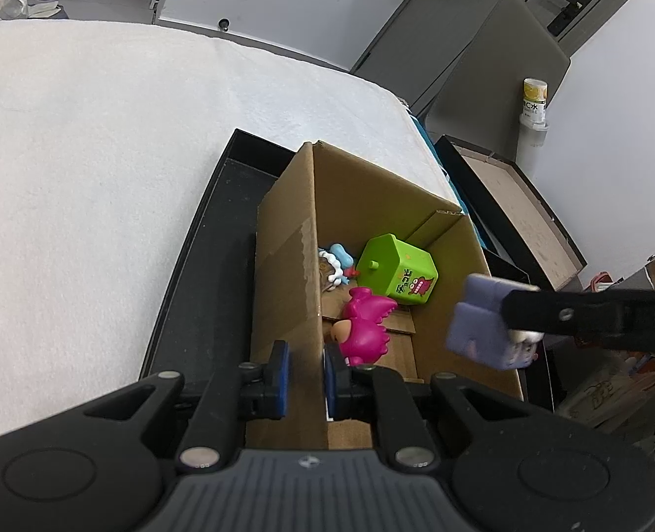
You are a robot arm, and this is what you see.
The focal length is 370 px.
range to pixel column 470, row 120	30.5 in
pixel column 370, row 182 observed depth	10.6 in
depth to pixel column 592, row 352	28.0 in
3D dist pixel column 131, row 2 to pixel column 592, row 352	83.0 in
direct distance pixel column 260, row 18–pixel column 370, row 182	54.6 in
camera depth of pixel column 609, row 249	29.1 in
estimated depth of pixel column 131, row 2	45.4 in
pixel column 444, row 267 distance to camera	12.1 in
